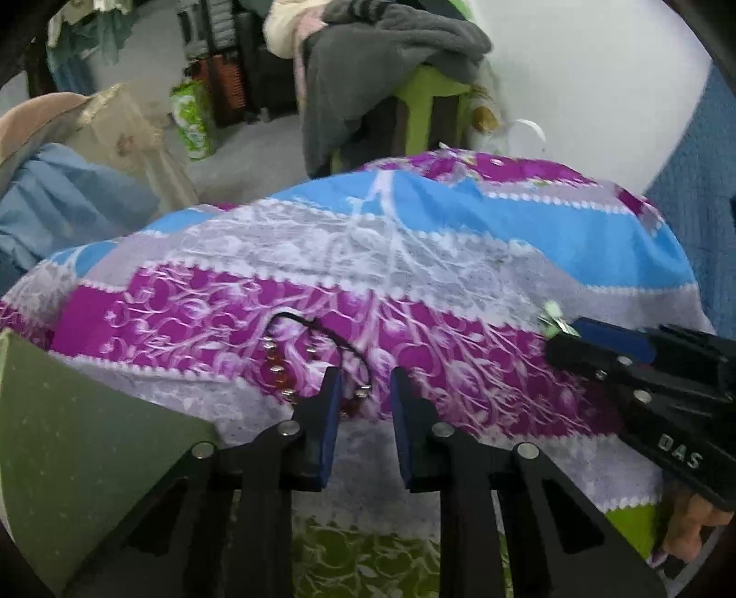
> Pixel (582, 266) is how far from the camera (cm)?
15.9 cm.
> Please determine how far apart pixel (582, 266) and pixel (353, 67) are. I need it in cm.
47.5 cm.
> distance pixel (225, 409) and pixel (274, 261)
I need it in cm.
7.9 cm.
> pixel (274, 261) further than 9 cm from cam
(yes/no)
Yes.
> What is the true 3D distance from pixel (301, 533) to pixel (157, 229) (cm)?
24.0 cm.
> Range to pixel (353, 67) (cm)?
36.9 cm.
